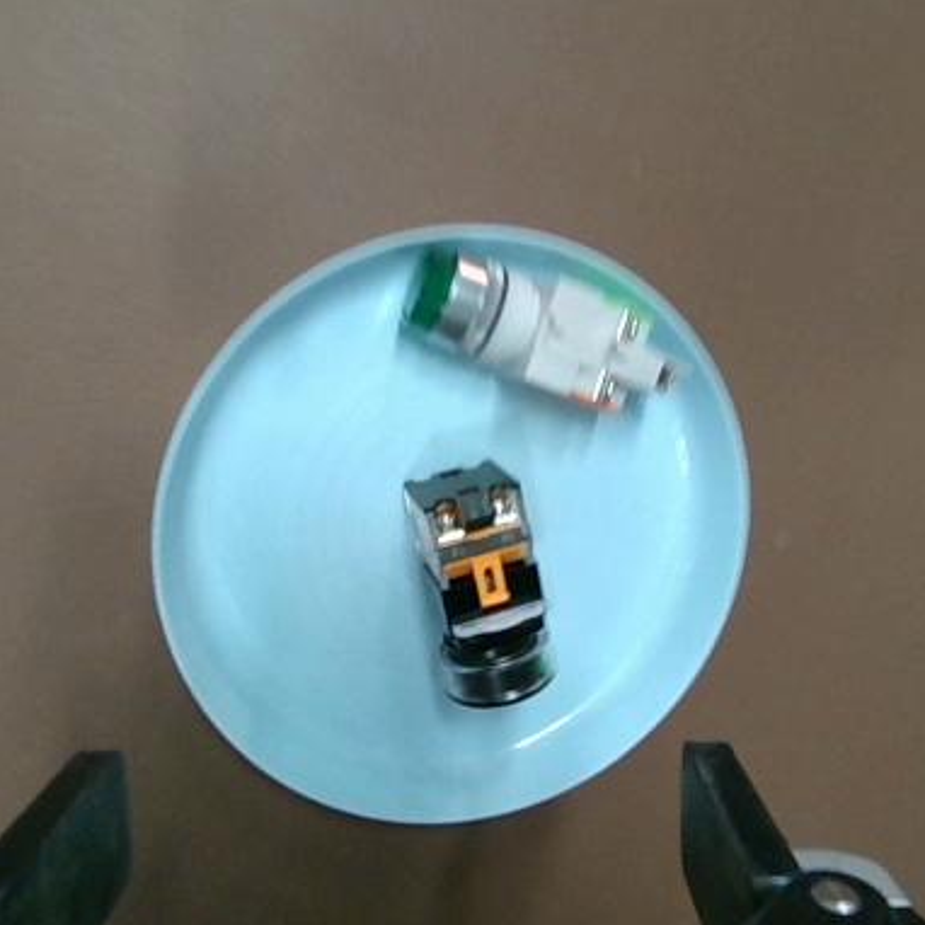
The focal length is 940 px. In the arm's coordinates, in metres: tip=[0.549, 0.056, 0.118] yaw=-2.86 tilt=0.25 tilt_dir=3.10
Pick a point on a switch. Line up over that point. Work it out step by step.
Switch: pixel (483, 589)
Where the gripper would land: (336, 548)
Gap right in the picture ≈ 0.039 m
Gap up in the picture ≈ -0.006 m
Picture right, in the arm's axes = (cos(yaw), sin(yaw)) = (cos(-2.86), sin(-2.86)) = (-0.961, -0.278)
Picture up, in the arm's axes = (-sin(yaw), cos(yaw)) = (0.278, -0.961)
Move = gap right × picture right + gap up × picture up = 0.039 × (-0.961, -0.278) + (-0.006) × (0.278, -0.961) = (-0.039, -0.005) m
New position = tip + move = (0.549, 0.056) + (-0.039, -0.005) = (0.510, 0.051) m
Length of the move = √((-0.039)² + (-0.005)²) = 0.039 m
Already lined up (within 0.02 m)? 0.039 ≥ 0.02, so no
